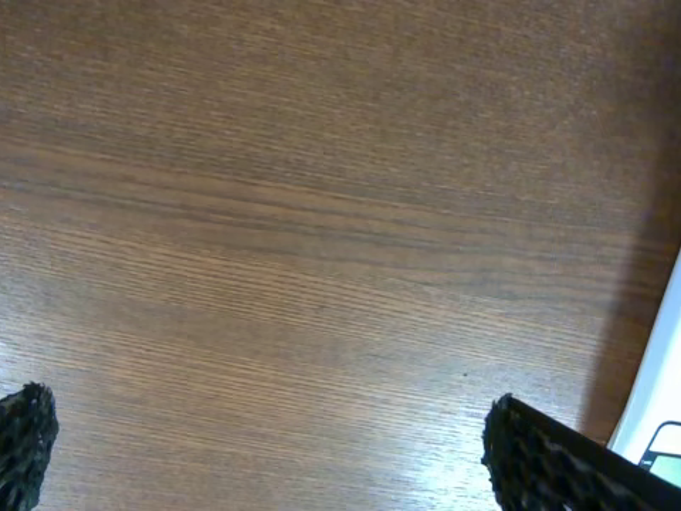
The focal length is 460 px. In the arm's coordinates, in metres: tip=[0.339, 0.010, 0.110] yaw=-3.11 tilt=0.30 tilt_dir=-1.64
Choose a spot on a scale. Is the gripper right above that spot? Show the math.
Scale: pixel (673, 430)
Where the gripper would land: (268, 289)
Offset right in the picture ≈ 0.188 m
Offset up in the picture ≈ -0.063 m
Picture right, in the arm's axes = (cos(yaw), sin(yaw)) = (cos(-3.11), sin(-3.11)) = (-1.000, -0.032)
Picture up, in the arm's axes = (-sin(yaw), cos(yaw)) = (0.032, -1.000)
Move = offset right · picture right + offset up · picture up = 0.188 · (-1.000, -0.032) + (-0.063) · (0.032, -1.000) = (-0.190, 0.057) m
Goal = tip + move = (0.339, 0.010) + (-0.190, 0.057) = (0.149, 0.067) m
Length of the move = √((-0.190)² + 0.057²) = 0.198 m
Lined up (within 0.02 m)? 0.198 ≥ 0.02, so no
